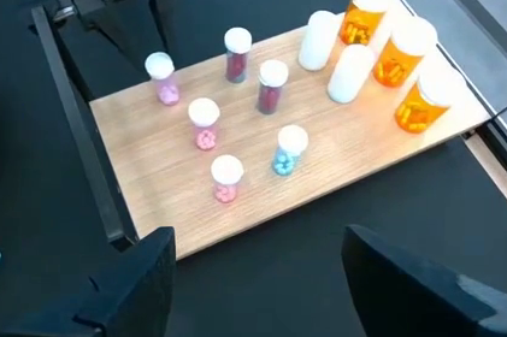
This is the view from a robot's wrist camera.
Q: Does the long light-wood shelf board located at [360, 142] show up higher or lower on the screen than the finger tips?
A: higher
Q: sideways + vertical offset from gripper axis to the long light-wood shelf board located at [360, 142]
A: 128 mm right; 52 mm down
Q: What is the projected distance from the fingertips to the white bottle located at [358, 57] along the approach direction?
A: approximately 301 mm
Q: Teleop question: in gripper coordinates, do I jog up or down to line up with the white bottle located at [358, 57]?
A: up
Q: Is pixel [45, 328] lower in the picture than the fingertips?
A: yes
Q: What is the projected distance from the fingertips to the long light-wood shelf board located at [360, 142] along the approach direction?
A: approximately 309 mm
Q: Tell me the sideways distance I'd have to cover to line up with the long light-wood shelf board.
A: 128 mm right
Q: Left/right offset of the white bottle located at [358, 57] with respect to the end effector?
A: 113 mm right
